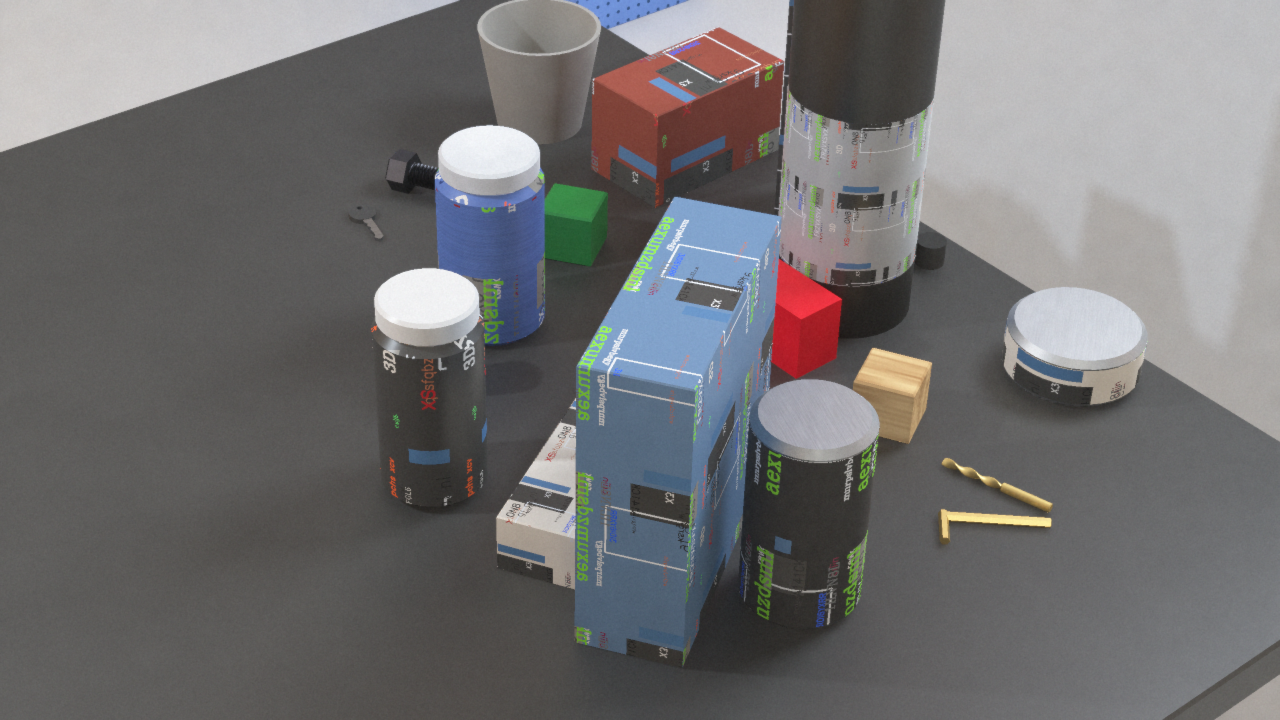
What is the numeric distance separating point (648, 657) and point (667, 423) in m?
0.156

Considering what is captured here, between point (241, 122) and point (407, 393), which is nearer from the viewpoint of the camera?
point (407, 393)

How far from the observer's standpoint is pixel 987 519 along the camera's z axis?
47.41 inches

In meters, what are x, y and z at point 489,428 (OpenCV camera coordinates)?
(-0.089, 0.040, 1.267)

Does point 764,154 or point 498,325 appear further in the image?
point 764,154

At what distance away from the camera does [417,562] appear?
117.1cm

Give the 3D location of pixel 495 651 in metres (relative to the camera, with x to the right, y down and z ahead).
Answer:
(-0.075, 0.152, 1.117)

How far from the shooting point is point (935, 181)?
6.512 feet

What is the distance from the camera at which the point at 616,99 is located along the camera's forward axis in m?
1.449

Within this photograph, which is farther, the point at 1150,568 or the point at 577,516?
the point at 1150,568

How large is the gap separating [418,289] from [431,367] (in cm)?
4.5

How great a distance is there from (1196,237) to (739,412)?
2.502 ft

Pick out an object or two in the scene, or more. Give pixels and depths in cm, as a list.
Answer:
- cap (930, 250): 140.3 cm

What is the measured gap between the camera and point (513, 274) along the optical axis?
129.9 centimetres

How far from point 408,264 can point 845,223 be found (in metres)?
0.296

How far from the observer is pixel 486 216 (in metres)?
1.270

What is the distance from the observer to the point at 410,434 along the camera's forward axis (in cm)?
117.1

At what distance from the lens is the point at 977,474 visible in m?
1.234
